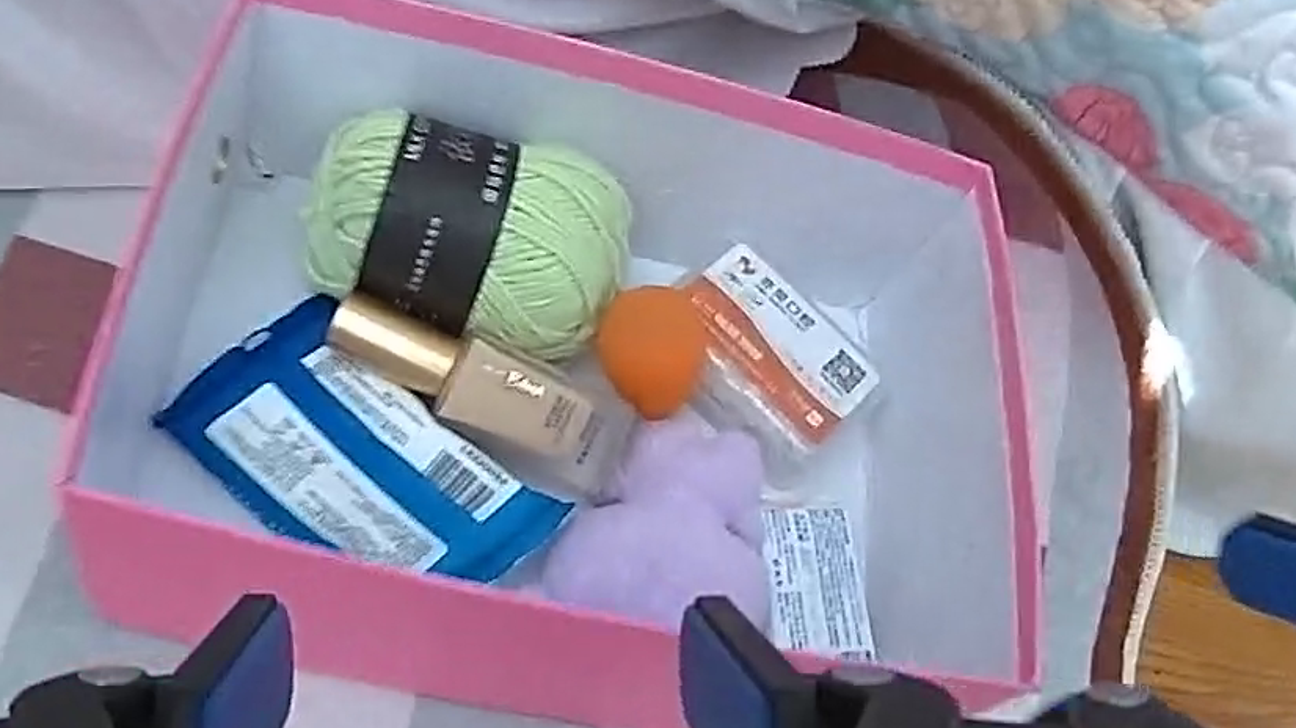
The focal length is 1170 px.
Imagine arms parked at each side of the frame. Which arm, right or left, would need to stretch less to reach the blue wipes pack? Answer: Left
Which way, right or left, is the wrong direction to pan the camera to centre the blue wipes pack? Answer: Right
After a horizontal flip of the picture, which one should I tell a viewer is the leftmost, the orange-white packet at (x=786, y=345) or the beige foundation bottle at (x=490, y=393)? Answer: The orange-white packet
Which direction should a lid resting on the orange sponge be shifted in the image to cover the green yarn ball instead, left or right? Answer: Left
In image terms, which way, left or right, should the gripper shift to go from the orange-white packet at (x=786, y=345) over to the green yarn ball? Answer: Left
